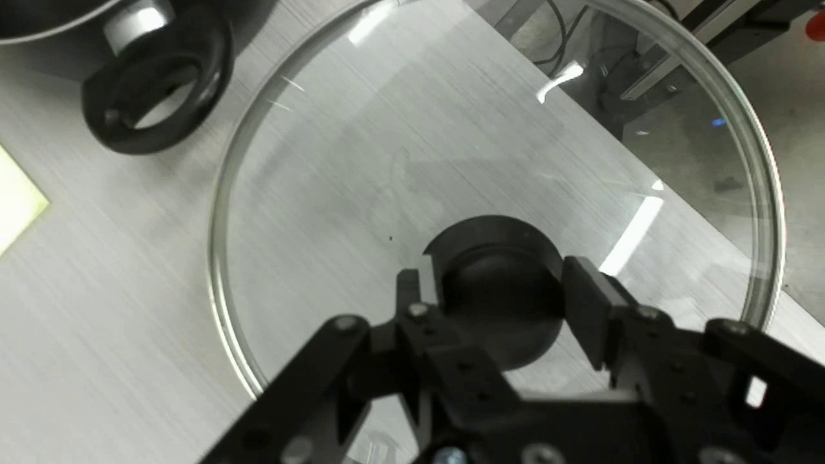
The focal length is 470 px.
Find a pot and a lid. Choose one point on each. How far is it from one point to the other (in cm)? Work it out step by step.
Pot: at (138, 47), depth ≈ 21.0 cm
Lid: at (410, 133), depth ≈ 31.5 cm
Difference across the image ≈ 12.1 cm
Depth difference = 31.5 - 21.0 = 10.5 cm
Total distance = sqrt(difference across the image^2 + depth difference^2) = sqrt(12.1^2 + 10.5^2) = 16.0 cm
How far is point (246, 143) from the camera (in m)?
0.229
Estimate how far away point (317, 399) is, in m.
0.093
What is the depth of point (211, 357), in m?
0.338
